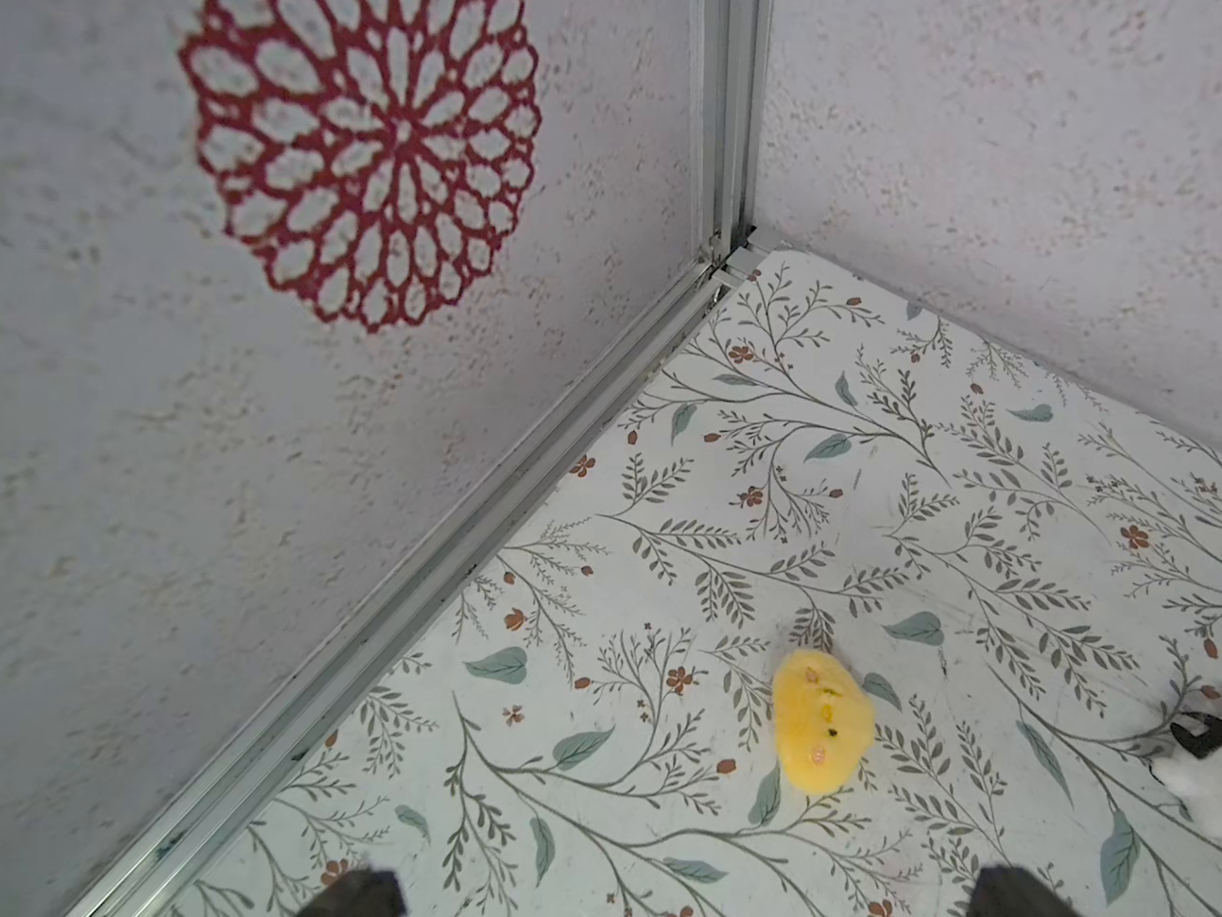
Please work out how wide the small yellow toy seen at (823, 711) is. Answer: 4.7 cm.
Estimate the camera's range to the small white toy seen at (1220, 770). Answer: 28.5 cm.
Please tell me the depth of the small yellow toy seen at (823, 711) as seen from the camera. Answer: 29.6 cm.
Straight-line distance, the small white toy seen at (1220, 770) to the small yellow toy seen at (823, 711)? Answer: 17.9 cm.
